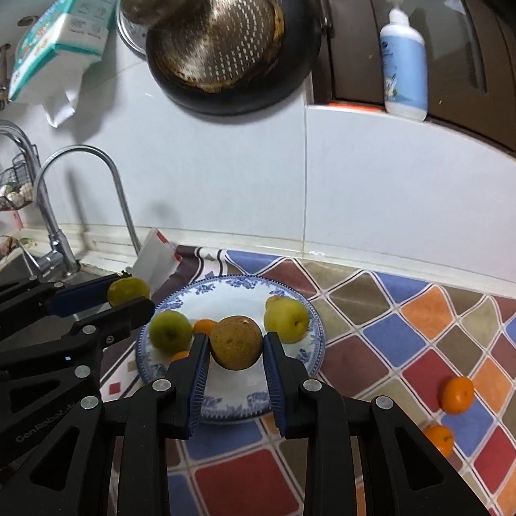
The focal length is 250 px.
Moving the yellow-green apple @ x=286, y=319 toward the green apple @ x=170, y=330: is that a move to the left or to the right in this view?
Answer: left
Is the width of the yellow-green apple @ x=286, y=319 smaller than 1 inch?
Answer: nope
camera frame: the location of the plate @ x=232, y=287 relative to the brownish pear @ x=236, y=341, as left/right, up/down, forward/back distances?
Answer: left: 0.2 inches / up: 0.4 inches / forward: 9.5 inches
